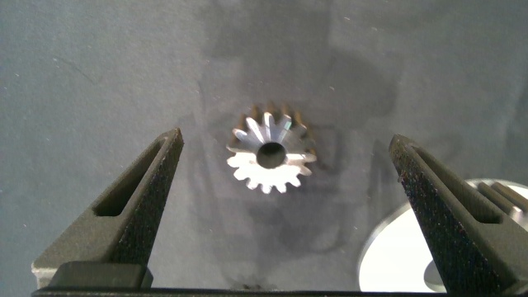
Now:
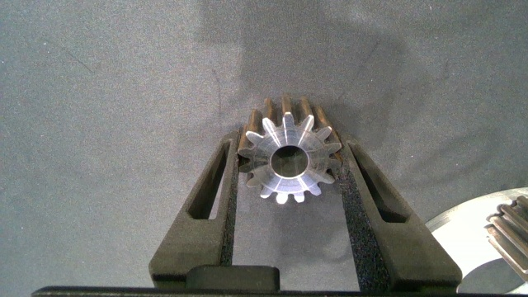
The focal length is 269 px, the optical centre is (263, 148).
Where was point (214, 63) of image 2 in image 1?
[199, 76]
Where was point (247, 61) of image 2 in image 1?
[227, 73]
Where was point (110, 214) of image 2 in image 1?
hidden
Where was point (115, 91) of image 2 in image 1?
[114, 99]
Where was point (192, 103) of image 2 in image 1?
[181, 109]
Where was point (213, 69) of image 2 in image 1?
[198, 80]
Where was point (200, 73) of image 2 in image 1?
[187, 84]
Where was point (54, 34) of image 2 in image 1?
[63, 52]
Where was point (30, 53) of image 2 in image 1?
[42, 68]
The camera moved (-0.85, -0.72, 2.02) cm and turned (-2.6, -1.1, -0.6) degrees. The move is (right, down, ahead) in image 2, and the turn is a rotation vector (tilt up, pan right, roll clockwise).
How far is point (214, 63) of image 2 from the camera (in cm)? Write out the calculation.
Same point in image 1: (199, 76)
Lens distortion: small
With the camera's turn undone = (199, 76) rotated by (2.6, 1.1, 0.6) degrees = (204, 62)
Parallax in x = 204 - 214 = -10 px
Pixels from centre = 204 - 263 = -59 px
Depth = (focal length · move right - pixels from centre · move ahead) / parallax = (269 · (-0.85) - (-59) · 2.02) / (-10) = (-228.65 - (-119.18)) / (-10) = -109.47 / (-10) = 10.9 cm
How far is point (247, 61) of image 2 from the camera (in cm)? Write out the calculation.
Same point in image 1: (227, 73)
Lens distortion: small
With the camera's turn undone = (227, 73) rotated by (2.6, 1.1, 0.6) degrees = (233, 60)
Parallax in x = 233 - 247 = -14 px
Pixels from centre = 233 - 263 = -30 px
Depth = (focal length · move right - pixels from centre · move ahead) / parallax = (269 · (-0.85) - (-30) · 2.02) / (-14) = (-228.65 - (-60.6)) / (-14) = -168.05 / (-14) = 12.0 cm
